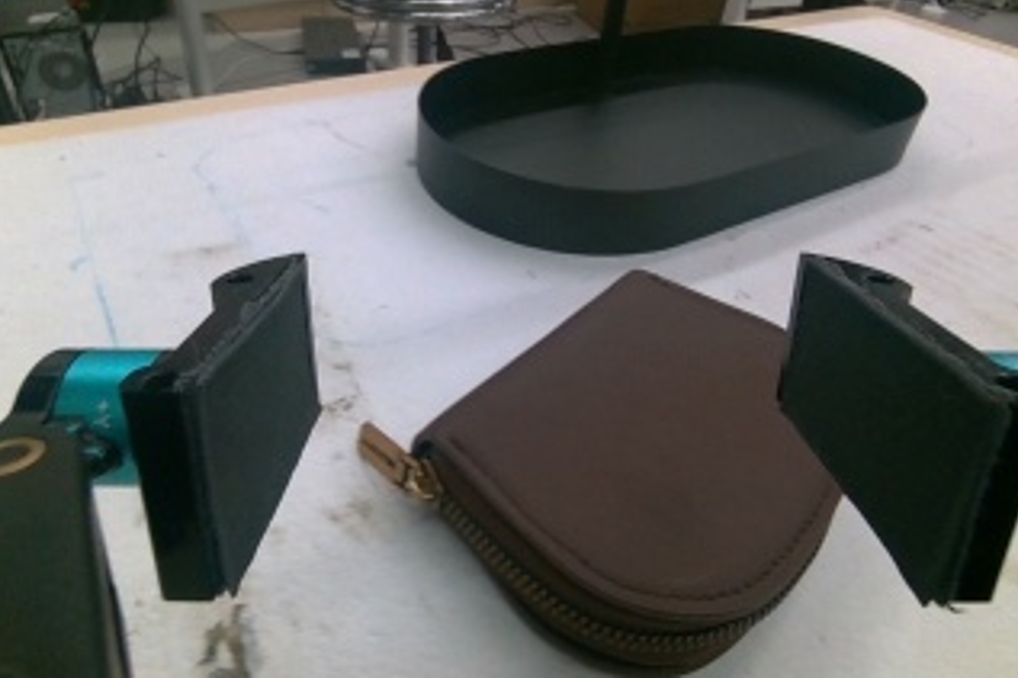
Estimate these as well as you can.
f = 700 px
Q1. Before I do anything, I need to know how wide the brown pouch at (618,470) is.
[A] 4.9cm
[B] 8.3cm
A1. B

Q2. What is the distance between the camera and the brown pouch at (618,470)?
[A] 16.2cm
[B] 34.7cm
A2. A

